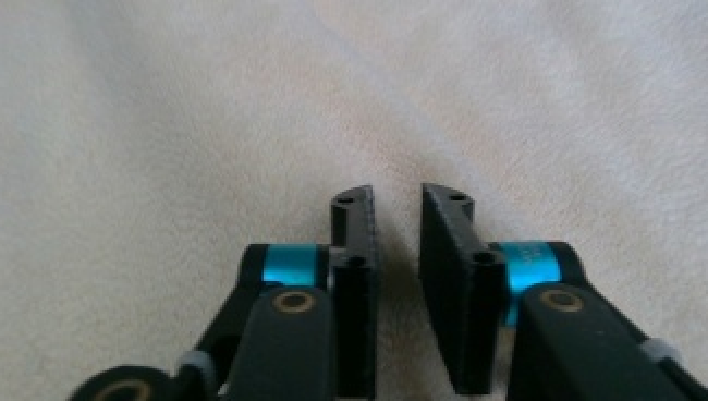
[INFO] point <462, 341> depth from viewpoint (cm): 8.1
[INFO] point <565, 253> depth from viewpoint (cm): 8.2
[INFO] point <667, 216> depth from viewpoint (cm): 14.2
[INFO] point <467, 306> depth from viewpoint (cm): 8.0
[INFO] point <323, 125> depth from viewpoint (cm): 16.1
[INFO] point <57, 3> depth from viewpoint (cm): 20.5
